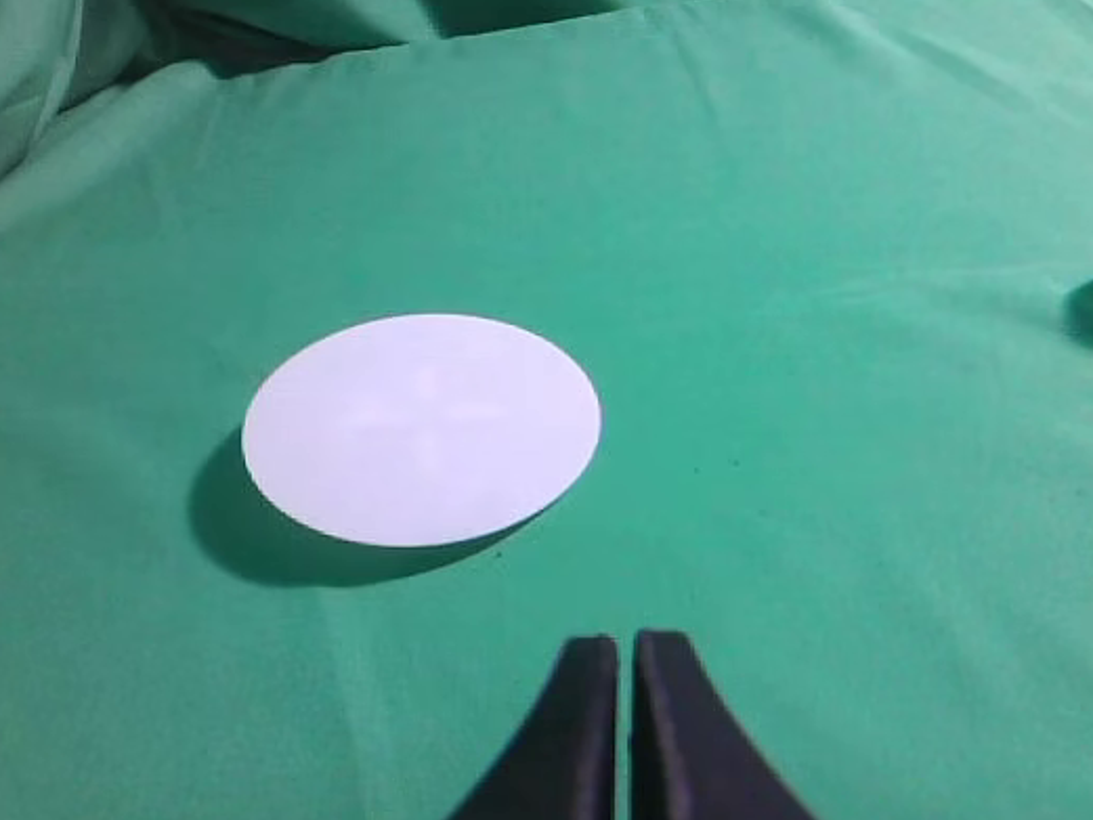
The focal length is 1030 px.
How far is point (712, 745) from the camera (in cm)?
9.1
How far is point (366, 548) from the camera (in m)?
0.31
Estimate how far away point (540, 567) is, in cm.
29.9
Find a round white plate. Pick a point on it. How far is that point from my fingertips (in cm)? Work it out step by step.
Where the fingertips would meet: pixel (629, 713), depth ≈ 12.0 cm
Round white plate: pixel (412, 428), depth ≈ 34.6 cm
Forward = object depth − fingertip depth = 34.6 − 12.0 = 22.6 cm
Right of the fingertips ≈ -6.9 cm
Down from the fingertips ≈ -3.6 cm
Straight-line distance = √(forward² + right² + down²) = √(22.6² + (-6.9)² + (-3.6)²) = 23.9 cm
